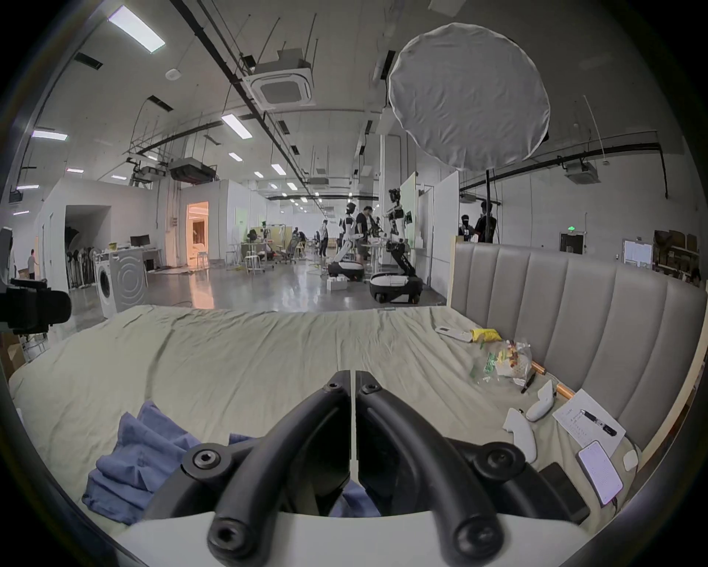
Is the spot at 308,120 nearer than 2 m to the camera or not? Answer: No.
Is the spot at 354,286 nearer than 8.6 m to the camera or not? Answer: Yes.
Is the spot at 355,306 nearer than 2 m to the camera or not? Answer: No.
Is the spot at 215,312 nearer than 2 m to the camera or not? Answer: Yes.
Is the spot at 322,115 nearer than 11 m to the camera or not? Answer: Yes.
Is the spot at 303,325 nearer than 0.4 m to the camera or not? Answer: No.
